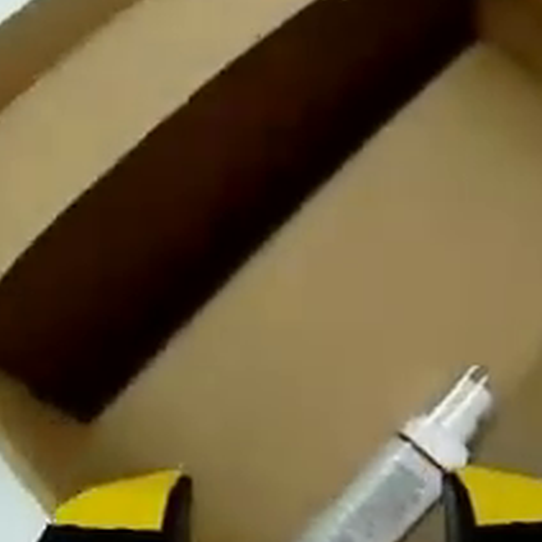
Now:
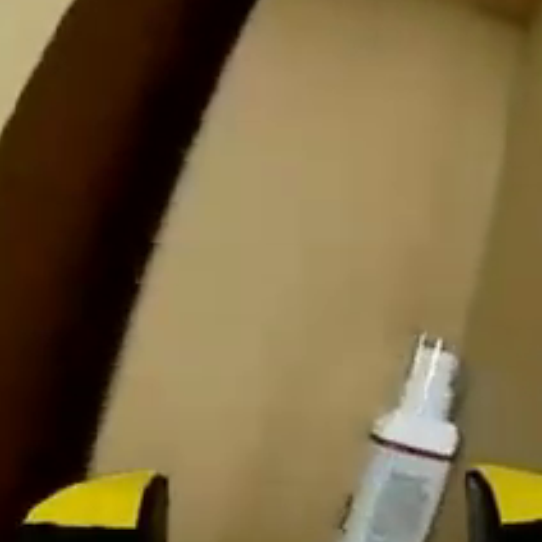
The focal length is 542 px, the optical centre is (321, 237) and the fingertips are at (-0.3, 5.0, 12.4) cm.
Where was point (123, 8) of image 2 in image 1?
[339, 29]
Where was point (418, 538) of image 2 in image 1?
[395, 531]
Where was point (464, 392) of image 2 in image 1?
[487, 430]
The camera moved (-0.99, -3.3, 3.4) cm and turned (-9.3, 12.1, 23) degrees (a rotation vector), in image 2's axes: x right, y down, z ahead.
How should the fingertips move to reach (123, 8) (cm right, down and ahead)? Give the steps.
Same point in image 1: (339, 29)
Lens distortion: too large to triangulate
Depth ≈ 14.9 cm
Right of the camera ≈ -6.1 cm
Down from the camera ≈ -7.1 cm
Offset = (right, down, depth) - fingertips = (-6.1, -7.1, 14.9) - (-0.3, 5.0, 12.4) = (-5.8, -12.1, 2.5) cm
Between the fingers? no
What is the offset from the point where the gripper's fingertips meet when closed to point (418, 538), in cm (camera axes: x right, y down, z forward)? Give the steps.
Same point in image 1: (395, 531)
Lens distortion: too large to triangulate
Depth ≈ 15.9 cm
Right of the camera ≈ 3.2 cm
Down from the camera ≈ 10.1 cm
Offset = (right, down, depth) - fingertips = (3.2, 10.1, 15.9) - (-0.3, 5.0, 12.4) = (3.5, 5.1, 3.5) cm
Between the fingers? no
